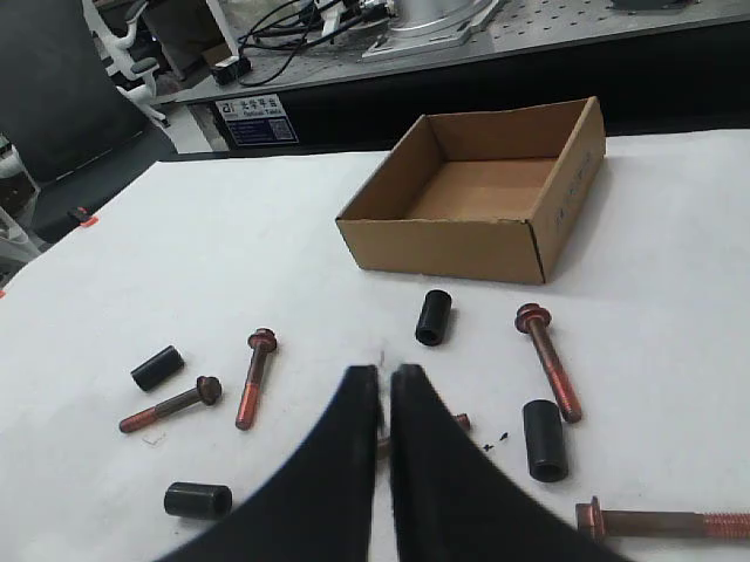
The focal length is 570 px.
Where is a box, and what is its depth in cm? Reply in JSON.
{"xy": [475, 198], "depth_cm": 46.4}
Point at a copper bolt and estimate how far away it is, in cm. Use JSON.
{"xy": [261, 340], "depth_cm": 39.5}
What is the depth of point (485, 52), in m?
0.550
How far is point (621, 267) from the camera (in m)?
0.354
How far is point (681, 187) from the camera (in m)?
0.394
